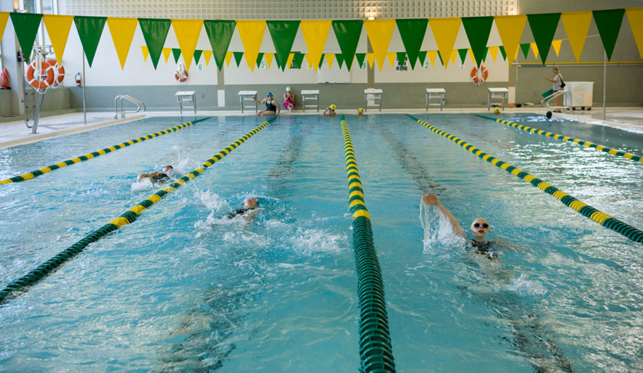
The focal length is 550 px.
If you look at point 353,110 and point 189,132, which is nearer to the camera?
point 189,132

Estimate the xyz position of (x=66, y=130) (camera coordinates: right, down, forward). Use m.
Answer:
(-5.25, -1.14, 11.21)

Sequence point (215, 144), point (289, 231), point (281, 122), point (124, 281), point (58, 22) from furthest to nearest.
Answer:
point (281, 122) > point (215, 144) > point (58, 22) > point (289, 231) > point (124, 281)

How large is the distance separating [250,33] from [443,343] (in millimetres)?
8203

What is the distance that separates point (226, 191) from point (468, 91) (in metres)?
14.5

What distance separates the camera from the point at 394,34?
1784 cm

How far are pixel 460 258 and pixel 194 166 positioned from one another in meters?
4.54

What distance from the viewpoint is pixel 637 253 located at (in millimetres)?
3621

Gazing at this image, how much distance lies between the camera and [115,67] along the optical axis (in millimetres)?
18266

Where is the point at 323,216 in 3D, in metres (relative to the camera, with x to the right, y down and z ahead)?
(0.01, 0.26, 4.64)

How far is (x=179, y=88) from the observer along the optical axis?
732 inches

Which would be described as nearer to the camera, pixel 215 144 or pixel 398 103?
pixel 215 144

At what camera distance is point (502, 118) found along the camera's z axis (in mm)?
14094

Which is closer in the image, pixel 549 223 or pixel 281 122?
pixel 549 223

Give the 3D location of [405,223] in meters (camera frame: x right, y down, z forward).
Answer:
(0.69, 0.30, 4.43)

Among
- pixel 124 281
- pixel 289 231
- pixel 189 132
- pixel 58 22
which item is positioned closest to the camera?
pixel 124 281

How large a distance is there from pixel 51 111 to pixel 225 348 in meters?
16.1

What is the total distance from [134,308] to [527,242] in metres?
2.70

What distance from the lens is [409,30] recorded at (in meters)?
9.37

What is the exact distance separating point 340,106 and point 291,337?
16751 mm

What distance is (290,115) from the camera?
645 inches

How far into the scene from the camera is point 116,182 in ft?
20.2

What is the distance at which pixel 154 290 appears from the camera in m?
3.12
